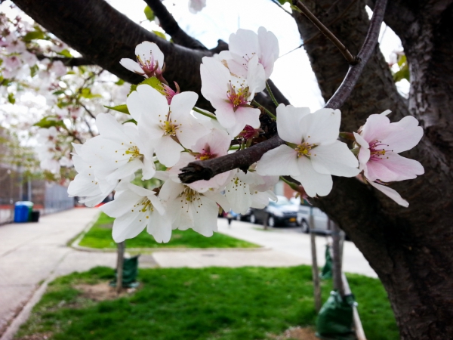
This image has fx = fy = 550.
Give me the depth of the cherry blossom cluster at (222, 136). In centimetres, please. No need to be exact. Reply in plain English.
The distance between the camera and the cherry blossom cluster at (222, 136) comes out to 25 cm.
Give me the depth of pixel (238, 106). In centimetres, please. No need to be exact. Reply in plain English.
The distance between the camera and pixel (238, 106) comes out to 25 cm.
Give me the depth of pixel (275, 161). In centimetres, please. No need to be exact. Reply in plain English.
The distance between the camera and pixel (275, 161) comes out to 25 cm.
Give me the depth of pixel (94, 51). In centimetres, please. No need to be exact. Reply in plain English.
The distance between the camera and pixel (94, 51) comes out to 31 cm.
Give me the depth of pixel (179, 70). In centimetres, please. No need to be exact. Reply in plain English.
The distance between the camera and pixel (179, 70) comes out to 32 cm.
